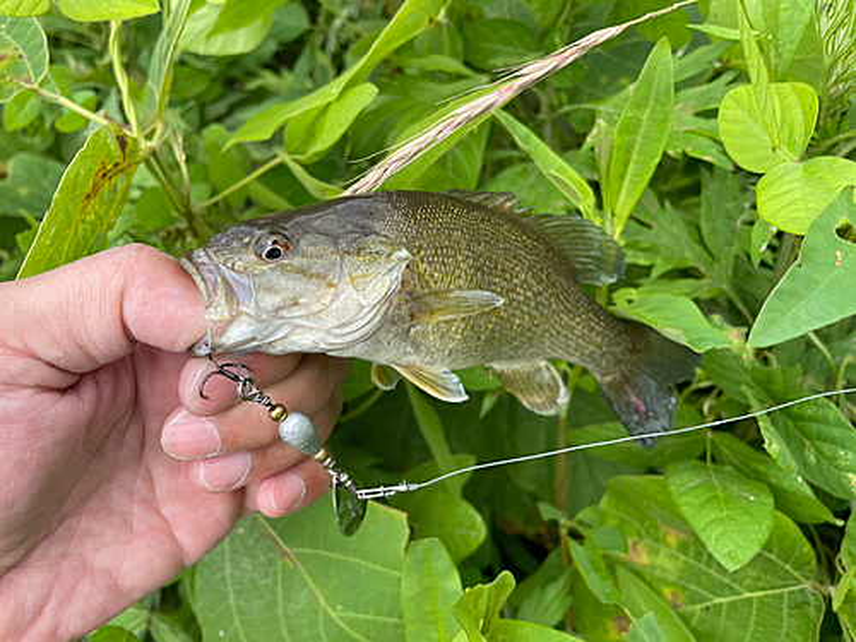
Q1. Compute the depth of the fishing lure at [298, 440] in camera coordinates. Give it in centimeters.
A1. around 23.3 cm

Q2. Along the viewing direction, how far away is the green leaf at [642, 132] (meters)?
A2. around 0.254 m

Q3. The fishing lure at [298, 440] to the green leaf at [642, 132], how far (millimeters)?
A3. around 118 mm

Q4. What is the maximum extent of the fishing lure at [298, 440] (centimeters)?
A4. around 5.4 cm

